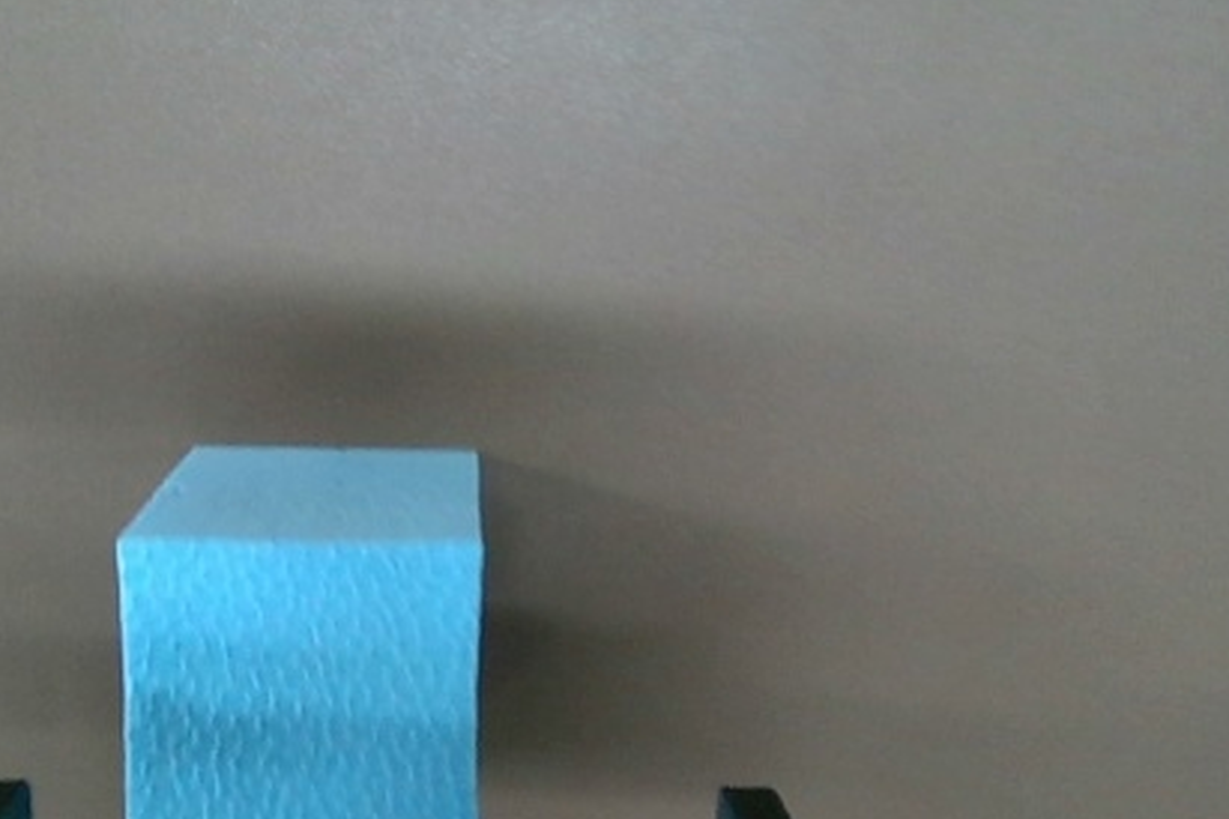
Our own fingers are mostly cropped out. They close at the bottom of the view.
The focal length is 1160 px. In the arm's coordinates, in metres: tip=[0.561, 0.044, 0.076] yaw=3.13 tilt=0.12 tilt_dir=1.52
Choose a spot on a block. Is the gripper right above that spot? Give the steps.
Block: pixel (306, 659)
Going straight down, the gripper lands at: (380, 796)
Gap right in the image ≈ -0.010 m
Gap up in the image ≈ 0.022 m
Image right, in the arm's axes = (cos(yaw), sin(yaw)) = (cos(3.13), sin(3.13)) = (-1.000, 0.012)
Image up, in the arm's axes = (-sin(yaw), cos(yaw)) = (-0.012, -1.000)
Move = gap right × image right + gap up × image up = -0.010 × (-1.000, 0.012) + 0.022 × (-0.012, -1.000) = (0.010, -0.022) m
New position = tip + move = (0.561, 0.044) + (0.010, -0.022) = (0.571, 0.022) m
Length of the move = √(0.010² + (-0.022)²) = 0.024 m
Lined up (within 0.02 m)? 0.024 ≥ 0.02, so no
